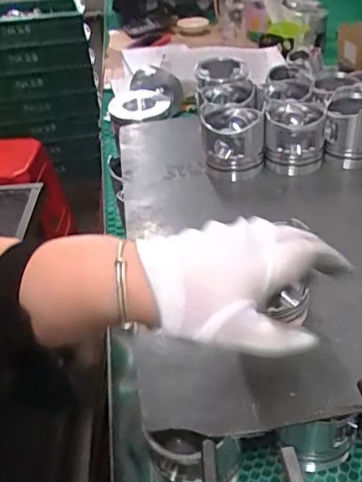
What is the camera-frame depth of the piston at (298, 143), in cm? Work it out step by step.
Opposite edges: (295, 100), (295, 176)
True span across the view ≈ 11.8 cm
Apparent span = 176 - 100 = 76 px
Focal length ≈ 520 px
Depth = focal length · true span / apparent span = 520 · 11.8 / 76 = 80.7 cm
